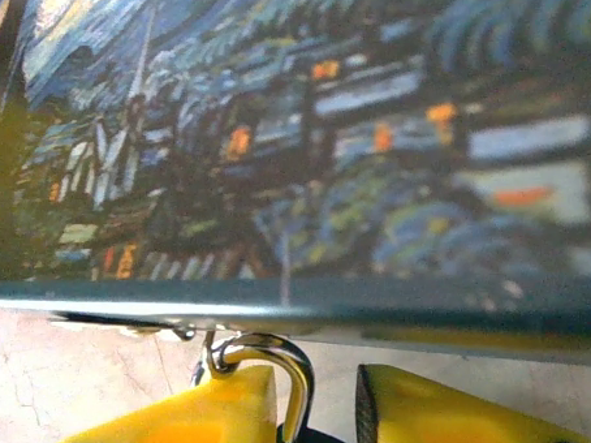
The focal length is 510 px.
- range to the silvery metal shackle at (302, 383) (centimetres): 9
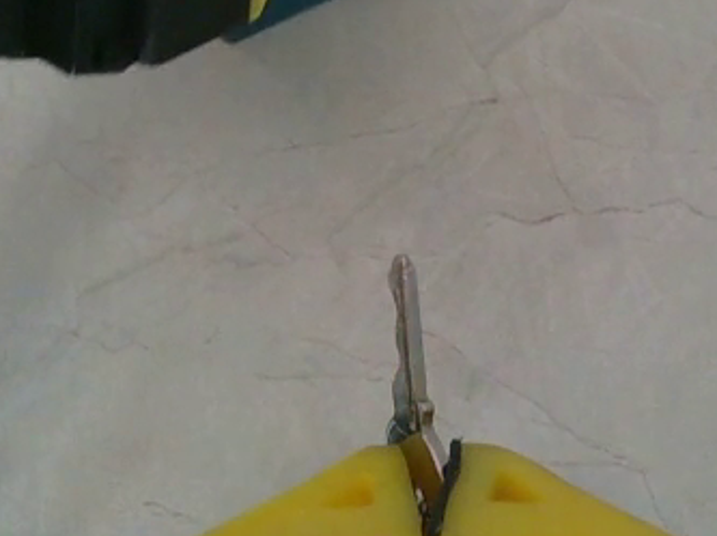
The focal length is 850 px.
- range to the surface at (550, 351) (centimetres): 29
